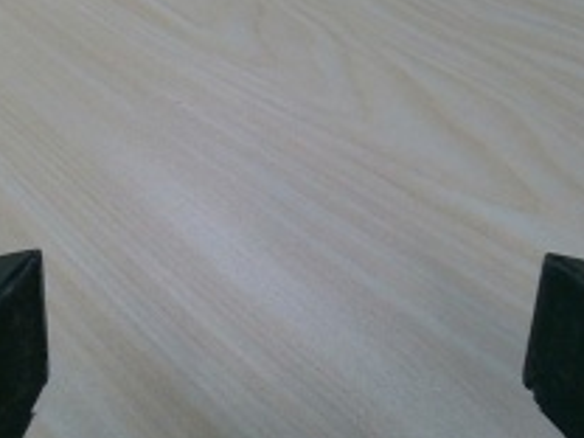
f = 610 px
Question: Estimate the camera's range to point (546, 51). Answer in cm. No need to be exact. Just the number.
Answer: 21

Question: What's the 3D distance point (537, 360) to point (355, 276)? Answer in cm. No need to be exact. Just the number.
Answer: 7

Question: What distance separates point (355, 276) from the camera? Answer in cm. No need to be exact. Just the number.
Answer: 16

